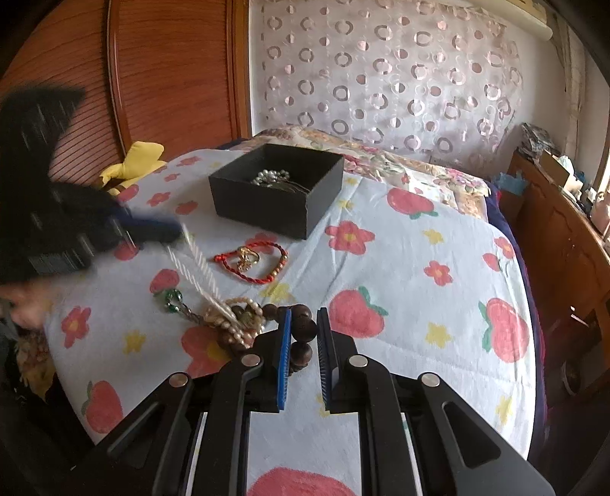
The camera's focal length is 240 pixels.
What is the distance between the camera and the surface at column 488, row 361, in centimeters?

Estimated at 14.5 cm.

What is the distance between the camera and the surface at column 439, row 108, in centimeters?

Estimated at 135.6 cm.

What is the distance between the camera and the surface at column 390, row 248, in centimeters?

Estimated at 24.5 cm.

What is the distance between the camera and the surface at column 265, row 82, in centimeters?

Estimated at 173.3 cm.

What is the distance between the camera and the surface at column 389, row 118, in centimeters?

Estimated at 160.6 cm.

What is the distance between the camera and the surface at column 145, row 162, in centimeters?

Estimated at 57.1 cm.

